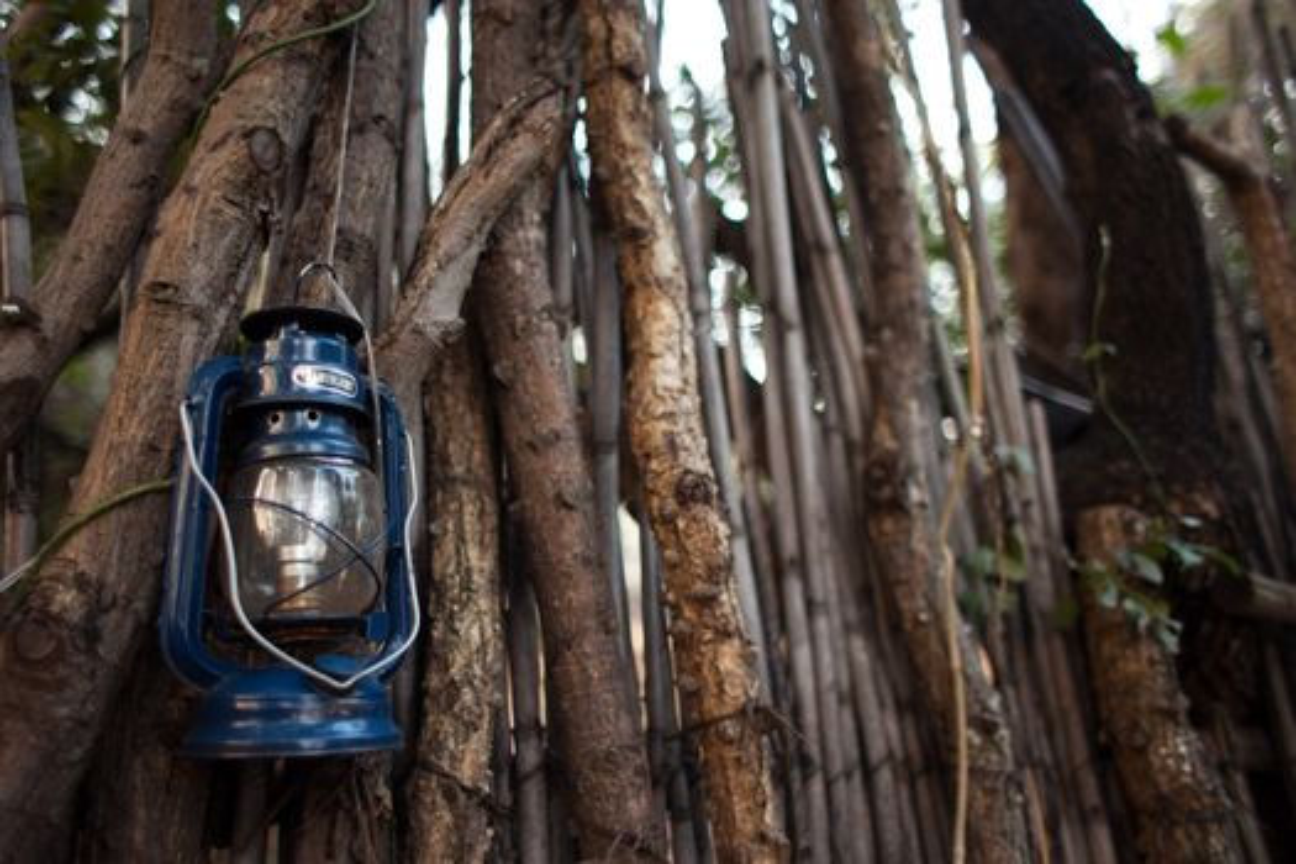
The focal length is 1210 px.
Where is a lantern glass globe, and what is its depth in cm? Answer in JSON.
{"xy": [307, 539], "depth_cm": 64.2}
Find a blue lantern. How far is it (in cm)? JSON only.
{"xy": [290, 544], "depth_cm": 64.1}
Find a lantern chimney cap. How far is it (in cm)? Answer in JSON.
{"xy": [302, 319], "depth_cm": 67.1}
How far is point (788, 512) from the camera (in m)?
0.98
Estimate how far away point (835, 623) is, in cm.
96.8
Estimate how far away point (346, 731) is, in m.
0.61
